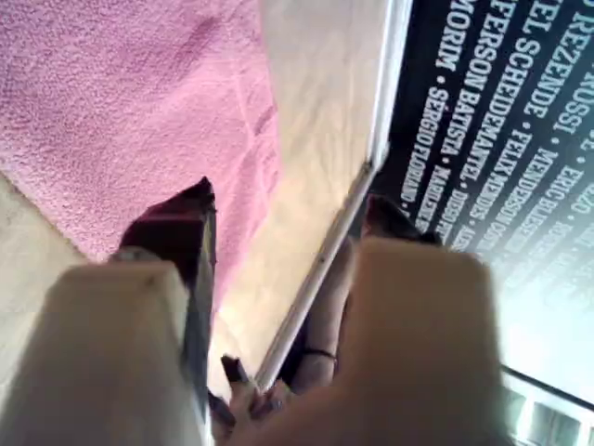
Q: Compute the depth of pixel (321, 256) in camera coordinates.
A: 0.690 meters.
